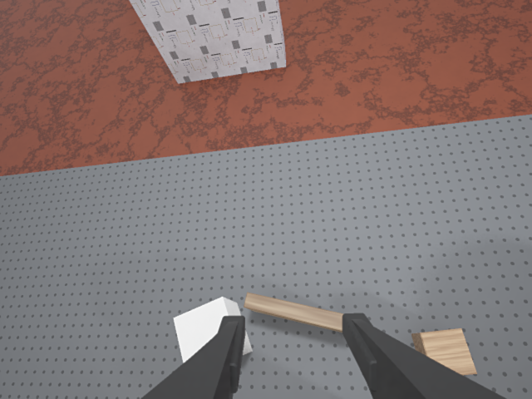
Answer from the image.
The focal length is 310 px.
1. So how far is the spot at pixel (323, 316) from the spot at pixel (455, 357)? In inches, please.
~4.5 in
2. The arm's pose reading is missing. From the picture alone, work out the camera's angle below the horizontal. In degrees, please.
~63 deg
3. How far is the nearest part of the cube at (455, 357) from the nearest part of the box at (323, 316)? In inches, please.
~2.3 in
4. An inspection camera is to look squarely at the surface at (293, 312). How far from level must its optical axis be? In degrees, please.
~90 deg
